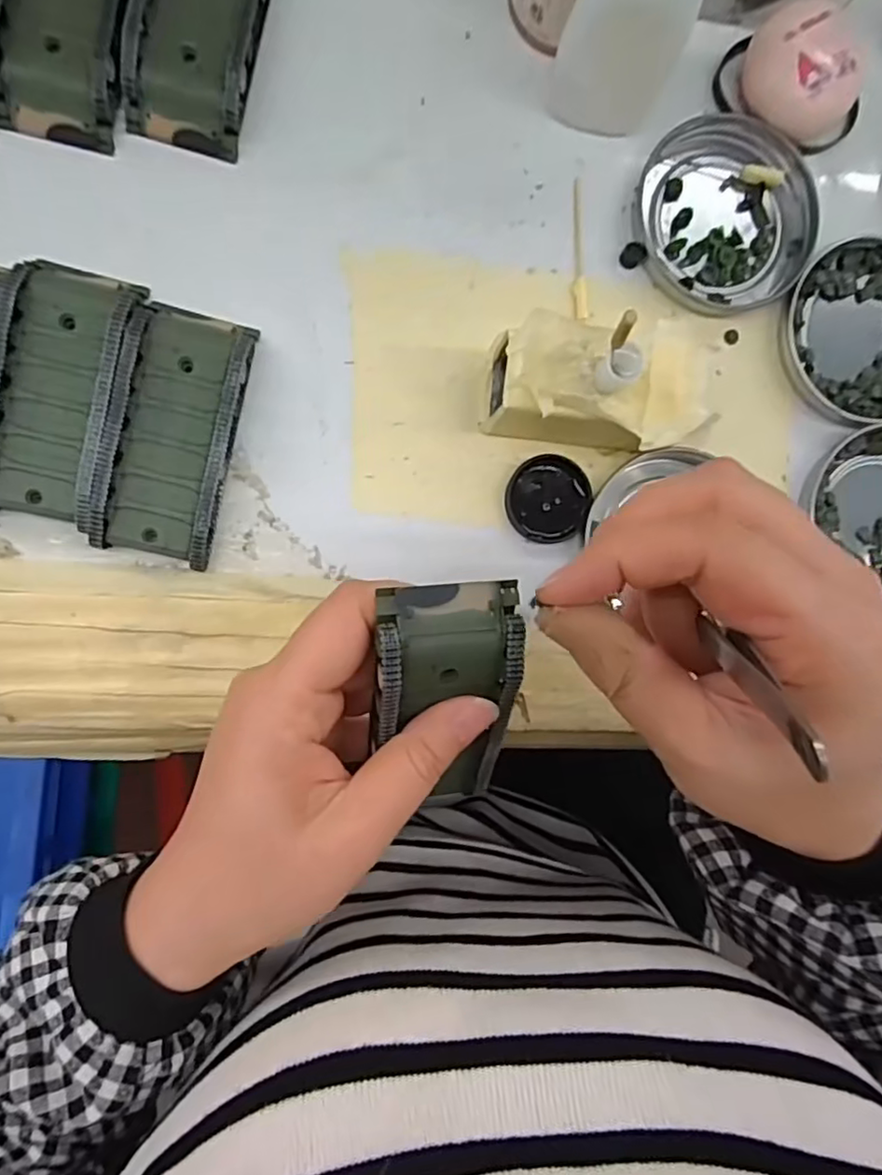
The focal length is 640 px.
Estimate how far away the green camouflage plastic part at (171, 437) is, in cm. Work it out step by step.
Opposite edges: (204, 316), (152, 553)
Physical size: about 9.3 cm
Size in pixels = sqrt((204 - 152)^2 + (553 - 316)^2) = 243 px
Depth = focal length * physical size / size in pixels = 640 * 9.3 / 243 = 24.5 cm
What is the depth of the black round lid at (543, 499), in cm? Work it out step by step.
Opposite edges: (548, 454), (548, 544)
Physical size: about 3.8 cm
Size in pixels = 544 - 454 = 90 px
Depth = focal length * physical size / size in pixels = 640 * 3.8 / 90 = 27.0 cm
